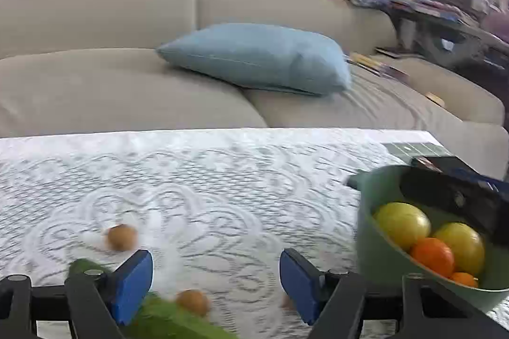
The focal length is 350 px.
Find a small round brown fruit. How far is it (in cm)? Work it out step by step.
Position in the image: (120, 237)
Edges: (106, 237), (137, 237)
Apparent size = 137 − 106 = 31 px
Real size ≈ 2.9 cm
Distance from the camera = focal length × real size / apparent size = 350 × 2.9 / 31 = 32.7 cm
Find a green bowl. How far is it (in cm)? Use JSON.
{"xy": [382, 263], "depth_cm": 24.9}
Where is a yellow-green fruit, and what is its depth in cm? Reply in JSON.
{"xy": [466, 244], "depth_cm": 27.9}
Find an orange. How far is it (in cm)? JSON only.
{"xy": [432, 252], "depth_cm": 27.0}
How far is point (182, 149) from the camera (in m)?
0.508
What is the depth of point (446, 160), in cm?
56.2
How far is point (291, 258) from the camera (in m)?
0.127
